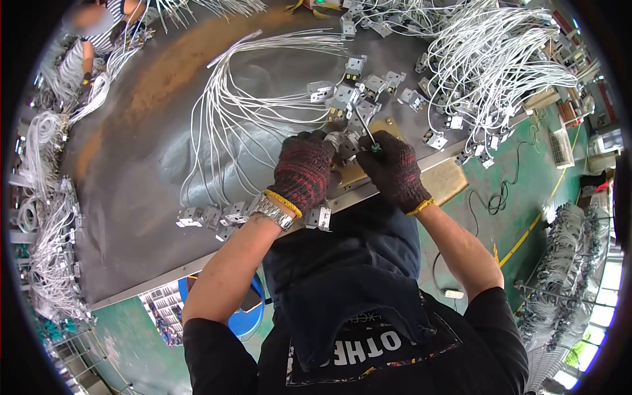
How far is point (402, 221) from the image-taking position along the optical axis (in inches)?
17.86

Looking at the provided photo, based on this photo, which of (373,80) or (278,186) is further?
(373,80)

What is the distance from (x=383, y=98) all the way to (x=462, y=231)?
1.075 ft

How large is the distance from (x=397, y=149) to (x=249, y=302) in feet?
1.831

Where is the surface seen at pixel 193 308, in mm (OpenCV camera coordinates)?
(-168, 141, 203)

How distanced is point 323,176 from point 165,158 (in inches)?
15.64

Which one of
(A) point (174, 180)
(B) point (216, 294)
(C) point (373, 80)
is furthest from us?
(A) point (174, 180)

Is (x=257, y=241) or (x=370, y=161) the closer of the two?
(x=257, y=241)

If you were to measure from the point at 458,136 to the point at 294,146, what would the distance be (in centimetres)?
40.7

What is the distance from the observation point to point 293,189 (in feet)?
0.865

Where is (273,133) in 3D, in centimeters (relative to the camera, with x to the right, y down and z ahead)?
(-9.3, -13.5, 37.9)

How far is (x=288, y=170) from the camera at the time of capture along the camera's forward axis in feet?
0.907

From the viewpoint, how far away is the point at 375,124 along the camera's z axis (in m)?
0.390

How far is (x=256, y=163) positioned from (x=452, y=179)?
124.3cm

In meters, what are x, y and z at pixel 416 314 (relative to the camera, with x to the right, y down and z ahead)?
(0.137, 0.159, 0.232)

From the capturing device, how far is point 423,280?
1164 millimetres

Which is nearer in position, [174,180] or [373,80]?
[373,80]

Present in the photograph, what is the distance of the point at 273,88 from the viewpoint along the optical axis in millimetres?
387

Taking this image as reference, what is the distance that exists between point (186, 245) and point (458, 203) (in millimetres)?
1438

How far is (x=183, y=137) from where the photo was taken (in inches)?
14.93

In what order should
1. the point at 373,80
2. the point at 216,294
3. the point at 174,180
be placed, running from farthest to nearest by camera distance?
the point at 174,180
the point at 373,80
the point at 216,294

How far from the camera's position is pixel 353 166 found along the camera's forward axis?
1.243 ft

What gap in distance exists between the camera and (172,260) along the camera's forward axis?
14.23 inches
